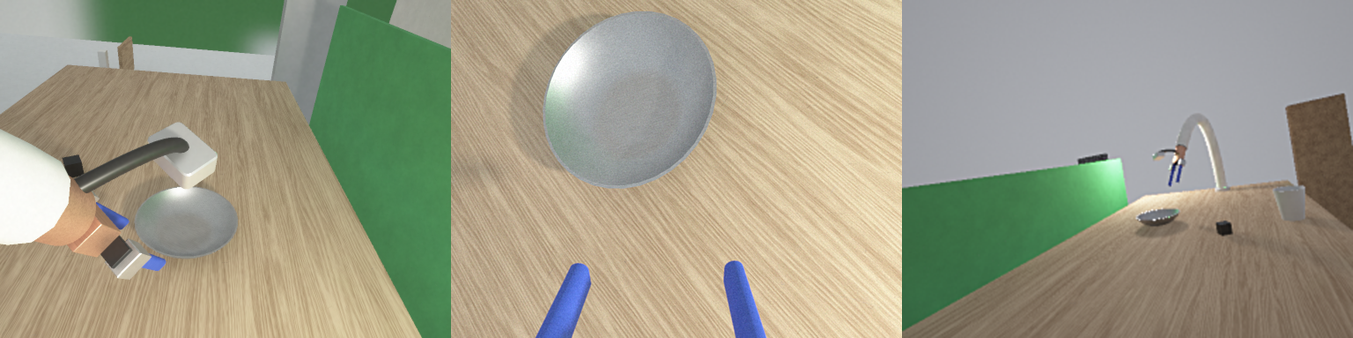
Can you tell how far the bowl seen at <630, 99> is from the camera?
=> 29.6 cm
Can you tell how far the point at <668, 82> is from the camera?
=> 28.8 cm
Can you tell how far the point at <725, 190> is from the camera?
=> 25.7 cm
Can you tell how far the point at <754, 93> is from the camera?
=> 26.6 cm
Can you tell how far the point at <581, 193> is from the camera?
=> 29.6 cm
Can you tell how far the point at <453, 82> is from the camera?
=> 37.8 cm
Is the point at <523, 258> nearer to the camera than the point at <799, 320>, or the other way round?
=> the point at <799, 320>
